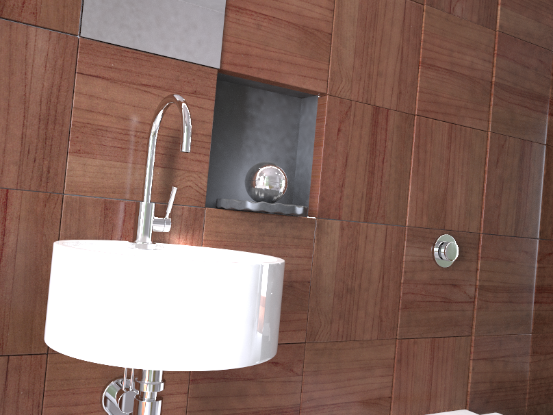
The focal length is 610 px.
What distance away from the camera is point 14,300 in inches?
45.8

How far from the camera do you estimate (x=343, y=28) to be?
158 centimetres

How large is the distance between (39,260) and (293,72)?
741 millimetres

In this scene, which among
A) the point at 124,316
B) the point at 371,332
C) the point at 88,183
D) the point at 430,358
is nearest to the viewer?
the point at 124,316

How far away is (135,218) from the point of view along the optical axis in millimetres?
1236

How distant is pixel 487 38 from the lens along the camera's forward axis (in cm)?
188

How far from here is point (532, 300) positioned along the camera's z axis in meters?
2.04

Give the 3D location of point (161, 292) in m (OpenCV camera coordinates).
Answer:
(-0.17, 0.13, 0.91)

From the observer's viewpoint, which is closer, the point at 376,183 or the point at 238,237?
the point at 238,237

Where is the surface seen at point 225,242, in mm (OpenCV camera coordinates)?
(-119, 80, 1409)

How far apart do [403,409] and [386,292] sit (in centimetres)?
35

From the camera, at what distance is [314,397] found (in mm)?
1566

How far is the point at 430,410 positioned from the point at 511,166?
2.64 feet

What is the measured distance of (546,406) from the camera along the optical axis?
198 cm

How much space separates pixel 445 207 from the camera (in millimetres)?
1805

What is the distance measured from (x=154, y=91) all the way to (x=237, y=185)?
0.36m

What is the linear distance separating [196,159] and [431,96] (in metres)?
0.77

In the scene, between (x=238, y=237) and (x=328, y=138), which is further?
(x=328, y=138)

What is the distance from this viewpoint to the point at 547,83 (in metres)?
2.04

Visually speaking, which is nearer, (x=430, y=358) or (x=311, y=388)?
(x=311, y=388)

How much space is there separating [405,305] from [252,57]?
2.67 ft

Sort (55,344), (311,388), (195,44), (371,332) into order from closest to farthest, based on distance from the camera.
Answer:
1. (55,344)
2. (195,44)
3. (311,388)
4. (371,332)

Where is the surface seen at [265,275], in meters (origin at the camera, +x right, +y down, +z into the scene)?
(-0.02, 0.11, 1.00)
